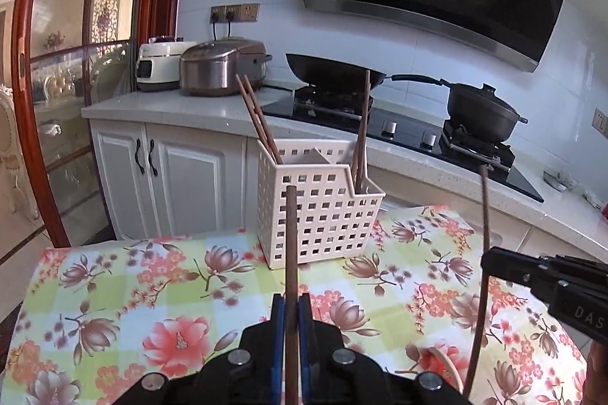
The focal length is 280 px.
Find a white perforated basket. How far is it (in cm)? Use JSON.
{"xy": [336, 217], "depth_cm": 33.5}
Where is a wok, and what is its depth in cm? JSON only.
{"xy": [334, 77], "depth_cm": 65.1}
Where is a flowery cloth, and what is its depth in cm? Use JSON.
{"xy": [107, 313], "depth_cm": 26.4}
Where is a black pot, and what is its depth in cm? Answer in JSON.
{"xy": [487, 117], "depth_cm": 55.4}
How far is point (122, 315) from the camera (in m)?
0.267
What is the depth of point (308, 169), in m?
0.276
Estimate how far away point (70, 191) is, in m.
1.008
